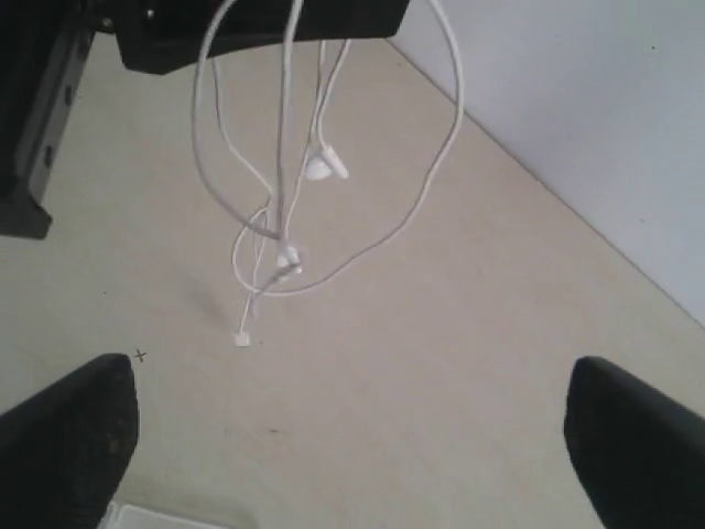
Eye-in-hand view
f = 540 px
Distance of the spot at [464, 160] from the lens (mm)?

~524 mm

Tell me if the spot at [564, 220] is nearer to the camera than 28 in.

yes

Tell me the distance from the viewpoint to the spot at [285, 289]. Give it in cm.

~42.6 cm

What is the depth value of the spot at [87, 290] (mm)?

~396 mm

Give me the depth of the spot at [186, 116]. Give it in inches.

~19.2 in

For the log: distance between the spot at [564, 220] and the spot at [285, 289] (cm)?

~27.2 cm

